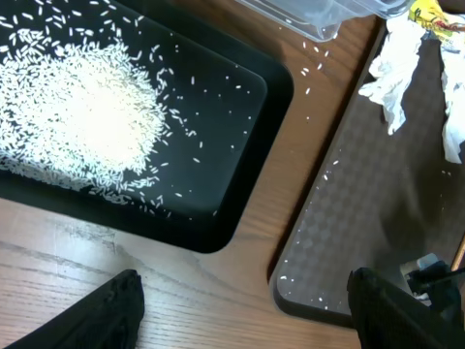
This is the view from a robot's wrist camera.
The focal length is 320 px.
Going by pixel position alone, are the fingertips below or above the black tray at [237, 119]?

below

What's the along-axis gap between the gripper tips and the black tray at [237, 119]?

roughly 233 mm

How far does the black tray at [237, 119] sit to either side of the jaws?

left: 5 mm

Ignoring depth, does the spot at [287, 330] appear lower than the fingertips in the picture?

yes

